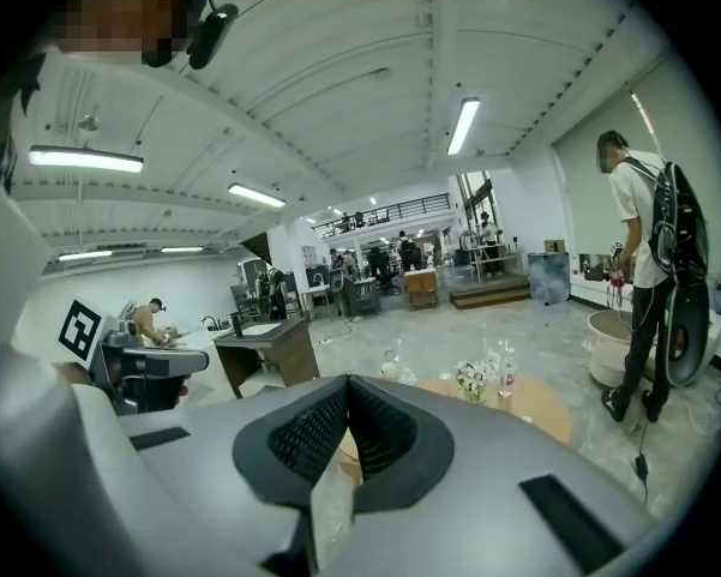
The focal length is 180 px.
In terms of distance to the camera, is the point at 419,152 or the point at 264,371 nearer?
the point at 264,371

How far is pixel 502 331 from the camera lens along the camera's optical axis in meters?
1.948

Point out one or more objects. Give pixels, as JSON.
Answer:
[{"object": "backpack", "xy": [680, 220]}]

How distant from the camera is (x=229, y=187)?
1.976 meters

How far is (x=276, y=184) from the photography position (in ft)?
9.084

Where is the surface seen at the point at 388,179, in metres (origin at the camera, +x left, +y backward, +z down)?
(-0.588, -3.413, -2.257)

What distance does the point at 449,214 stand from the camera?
18.296 ft

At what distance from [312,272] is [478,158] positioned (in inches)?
176.50

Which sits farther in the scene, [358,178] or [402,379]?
[358,178]

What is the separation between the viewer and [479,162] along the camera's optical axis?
9.418 feet

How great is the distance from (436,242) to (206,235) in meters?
6.835

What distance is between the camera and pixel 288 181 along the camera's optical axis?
2.810 meters

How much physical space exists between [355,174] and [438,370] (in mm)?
3430

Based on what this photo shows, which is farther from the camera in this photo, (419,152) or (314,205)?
(314,205)

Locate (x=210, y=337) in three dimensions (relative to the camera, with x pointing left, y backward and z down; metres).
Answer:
(2.102, -2.044, 0.699)

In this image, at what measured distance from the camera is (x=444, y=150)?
260.1 centimetres

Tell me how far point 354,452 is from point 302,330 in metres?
1.111

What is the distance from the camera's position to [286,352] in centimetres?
126.5
